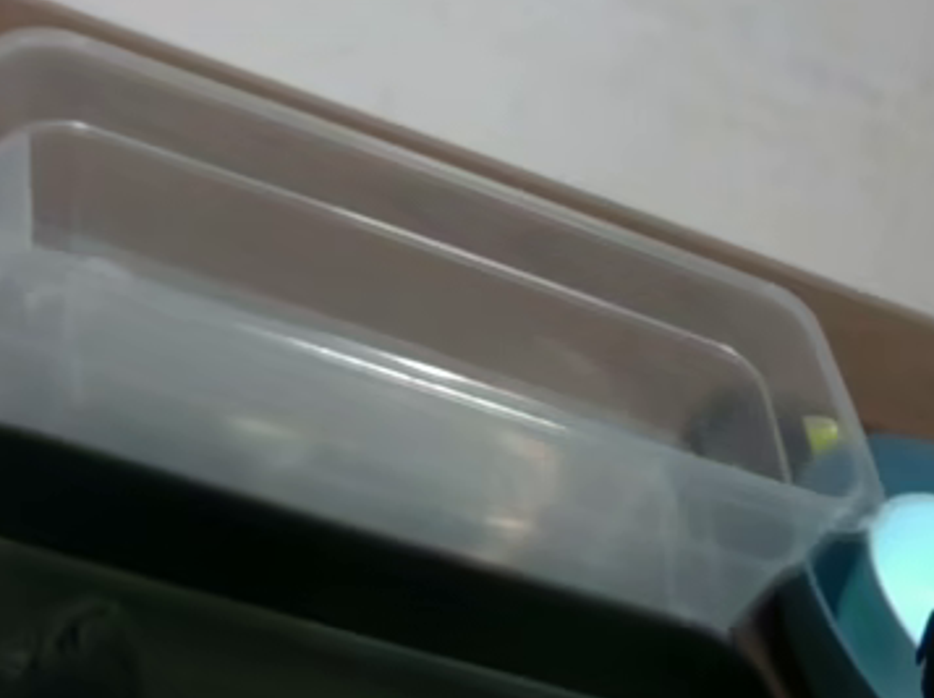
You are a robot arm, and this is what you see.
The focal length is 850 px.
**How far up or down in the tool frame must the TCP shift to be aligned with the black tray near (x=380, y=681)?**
Down 13.8 centimeters

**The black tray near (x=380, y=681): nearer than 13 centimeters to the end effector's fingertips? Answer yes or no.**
No

